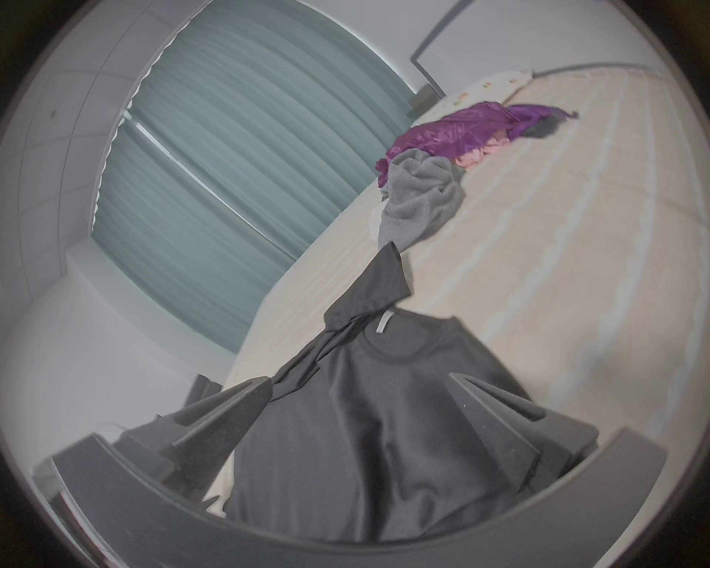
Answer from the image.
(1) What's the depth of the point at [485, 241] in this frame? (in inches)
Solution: 7.8 inches or so.
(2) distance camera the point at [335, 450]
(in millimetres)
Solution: Estimated at 168 millimetres.
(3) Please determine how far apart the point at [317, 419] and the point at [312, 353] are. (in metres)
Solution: About 0.105 metres, straight-line.
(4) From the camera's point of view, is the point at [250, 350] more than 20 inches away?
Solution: Yes.
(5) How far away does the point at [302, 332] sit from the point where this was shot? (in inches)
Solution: About 17.0 inches from the camera.
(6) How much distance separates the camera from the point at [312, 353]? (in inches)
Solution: 11.7 inches.
